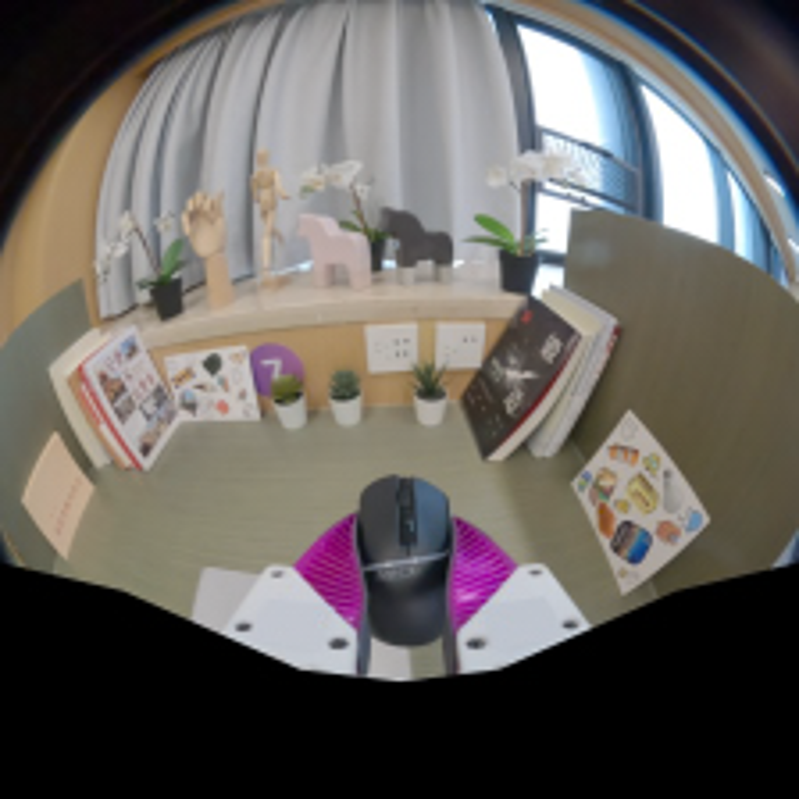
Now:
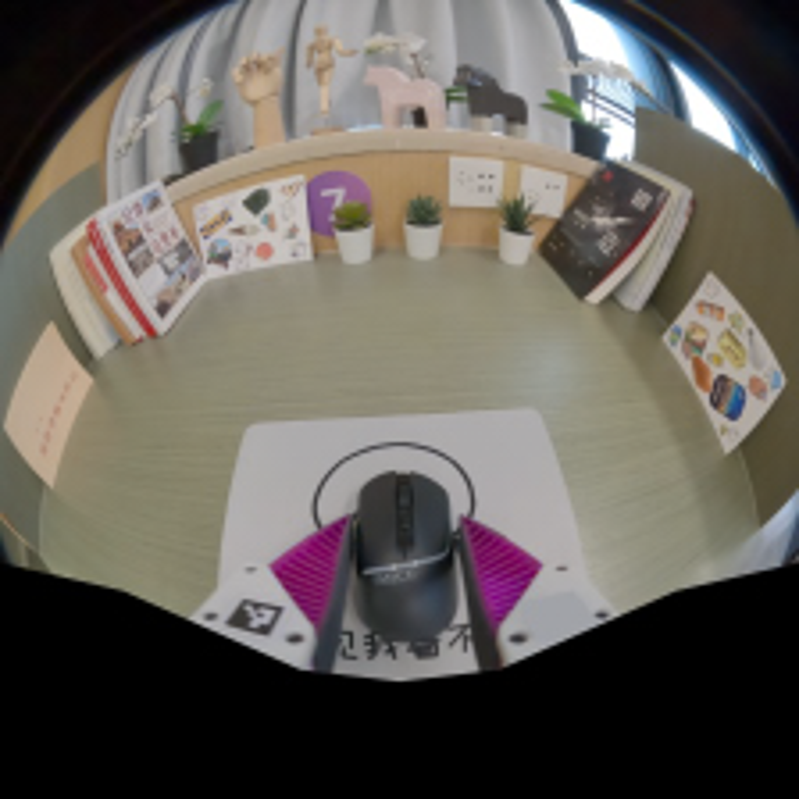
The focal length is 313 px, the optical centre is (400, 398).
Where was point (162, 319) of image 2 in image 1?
[145, 458]
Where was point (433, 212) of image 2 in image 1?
[352, 385]
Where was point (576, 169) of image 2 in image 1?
[495, 313]
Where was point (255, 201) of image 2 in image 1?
[211, 363]
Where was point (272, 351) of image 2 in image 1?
[220, 512]
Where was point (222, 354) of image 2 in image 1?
[187, 506]
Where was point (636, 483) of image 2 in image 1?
hidden
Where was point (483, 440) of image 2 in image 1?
hidden
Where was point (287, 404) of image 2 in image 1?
[226, 557]
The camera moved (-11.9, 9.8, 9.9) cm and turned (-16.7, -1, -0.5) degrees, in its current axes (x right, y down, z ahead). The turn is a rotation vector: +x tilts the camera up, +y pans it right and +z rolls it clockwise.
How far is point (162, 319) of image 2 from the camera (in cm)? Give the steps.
Match in image 1: (145, 458)
Lens distortion: too large to triangulate
Estimated depth ~ 34.9 cm
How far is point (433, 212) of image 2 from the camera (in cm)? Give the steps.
Match in image 1: (352, 385)
Lens distortion: too large to triangulate
Estimated depth ~ 39.3 cm
